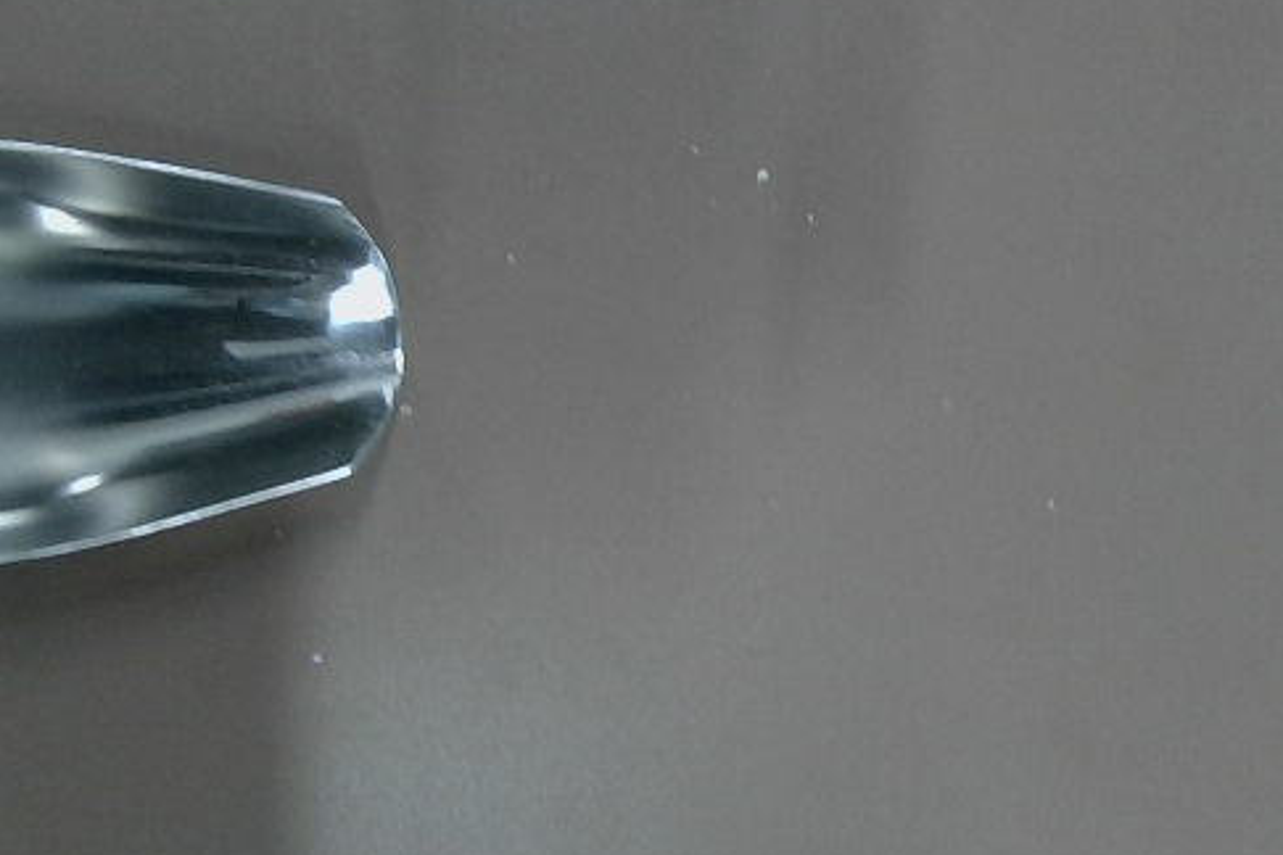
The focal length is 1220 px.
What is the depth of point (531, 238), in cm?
32.8
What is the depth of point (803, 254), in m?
0.332
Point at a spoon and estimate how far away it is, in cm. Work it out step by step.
Position in the image: (3, 349)
Endpoints: (52, 149), (52, 552)
Size in pixels = 552 − 149 = 403 px
Physical size ≈ 9.7 cm
Distance from the camera = focal length × physical size ÷ size in pixels = 1220 × 9.7 ÷ 403 = 29.4 cm
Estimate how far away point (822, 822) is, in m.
0.346
